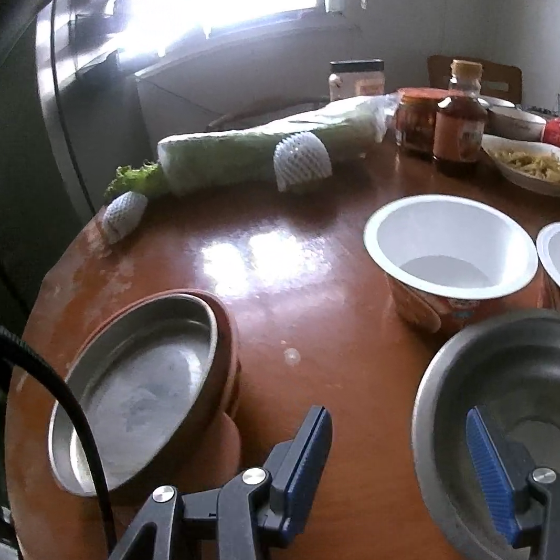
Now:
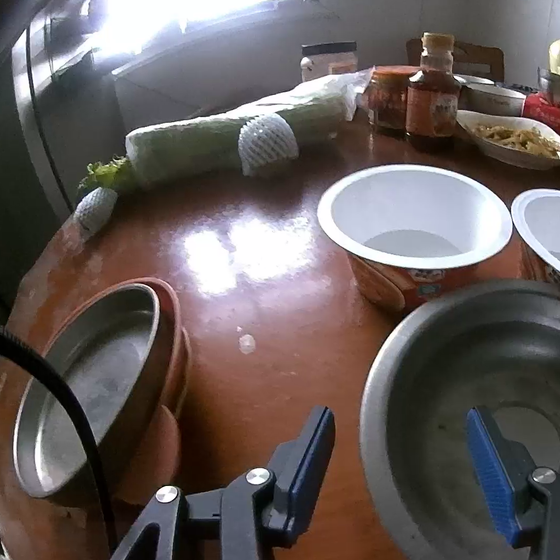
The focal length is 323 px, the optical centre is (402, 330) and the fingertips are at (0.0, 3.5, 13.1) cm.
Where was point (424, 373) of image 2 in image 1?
[461, 391]
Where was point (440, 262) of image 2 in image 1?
[476, 292]
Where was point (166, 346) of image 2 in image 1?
[223, 358]
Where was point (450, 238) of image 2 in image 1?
[479, 265]
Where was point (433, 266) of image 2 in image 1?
[470, 296]
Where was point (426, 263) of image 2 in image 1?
[464, 293]
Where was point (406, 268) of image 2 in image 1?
[446, 297]
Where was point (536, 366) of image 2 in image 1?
[554, 385]
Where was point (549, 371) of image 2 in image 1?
out of view
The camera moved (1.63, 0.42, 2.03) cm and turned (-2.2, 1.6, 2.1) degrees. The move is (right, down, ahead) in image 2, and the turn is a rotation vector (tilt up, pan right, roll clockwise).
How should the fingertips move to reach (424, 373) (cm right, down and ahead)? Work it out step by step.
Same point in image 1: (461, 391)
Lens distortion: too large to triangulate
Estimated depth ~ 13.4 cm
Right of the camera = (x - centre x) * depth / focal length = (424 - 402) * 13.4 / 323 = 0.9 cm
Down from the camera = (y - centre y) * depth / focal length = (373 - 330) * 13.4 / 323 = 1.8 cm
Offset = (right, down, depth) - fingertips = (0.9, 1.8, 13.4) - (0.0, 3.5, 13.1) = (0.9, -1.7, 0.3) cm
Would the fingertips close on that exact spot? maybe
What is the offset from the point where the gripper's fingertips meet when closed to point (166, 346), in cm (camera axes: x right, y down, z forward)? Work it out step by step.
Same point in image 1: (223, 358)
Lens distortion: too large to triangulate
Estimated depth ~ 11.5 cm
Right of the camera ~ -10.5 cm
Down from the camera ~ 0.7 cm
Offset = (right, down, depth) - fingertips = (-10.5, 0.7, 11.5) - (0.0, 3.5, 13.1) = (-10.5, -2.8, -1.6) cm
Would the fingertips close on that exact spot? no
